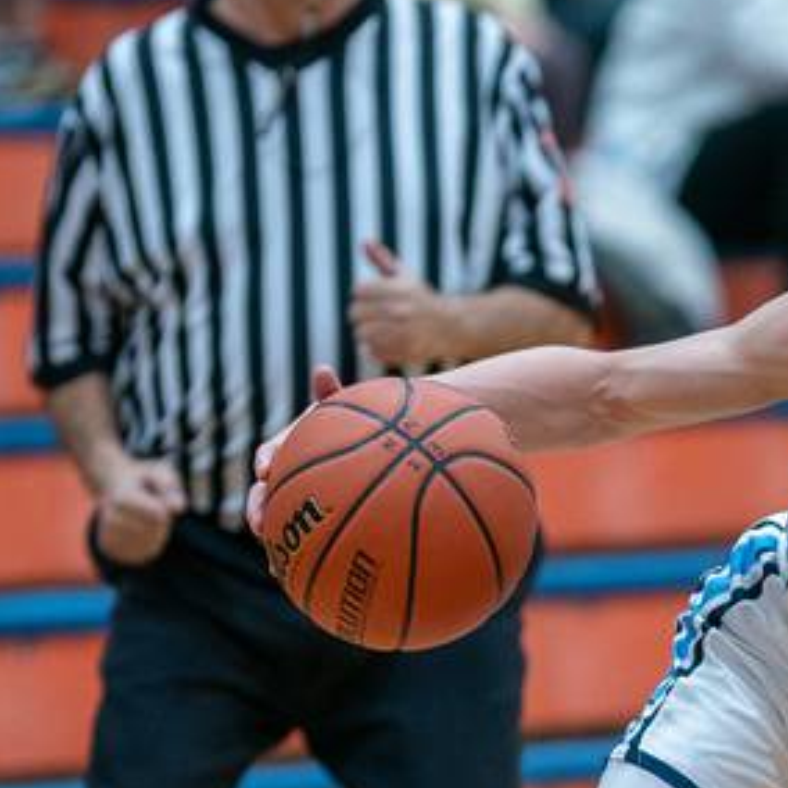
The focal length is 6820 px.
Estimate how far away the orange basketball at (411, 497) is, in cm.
705.5
